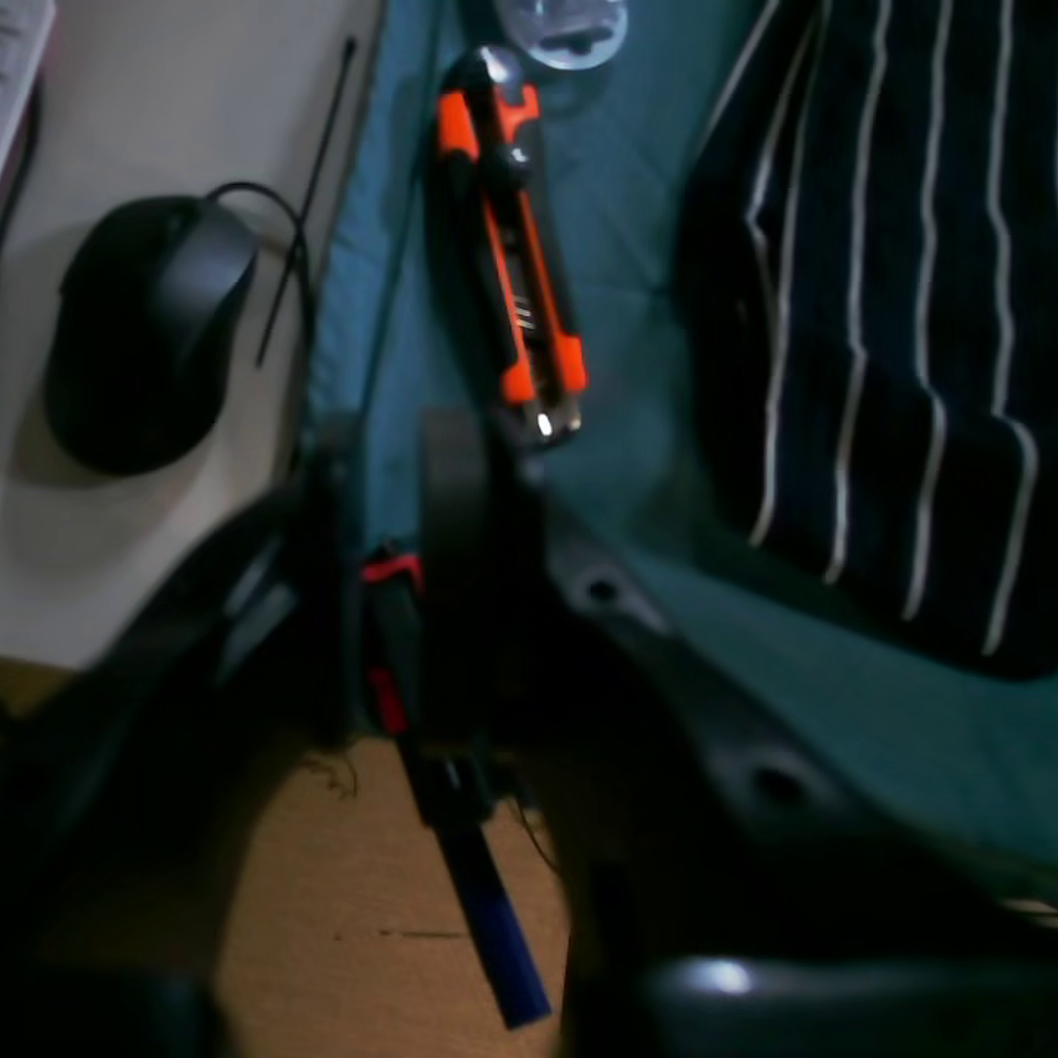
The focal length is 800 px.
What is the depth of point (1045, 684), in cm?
27.3
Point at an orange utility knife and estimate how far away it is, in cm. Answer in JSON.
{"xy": [491, 149], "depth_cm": 29.8}
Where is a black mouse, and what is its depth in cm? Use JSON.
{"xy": [157, 281], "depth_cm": 27.2}
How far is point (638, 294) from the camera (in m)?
0.305
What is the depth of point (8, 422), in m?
0.293
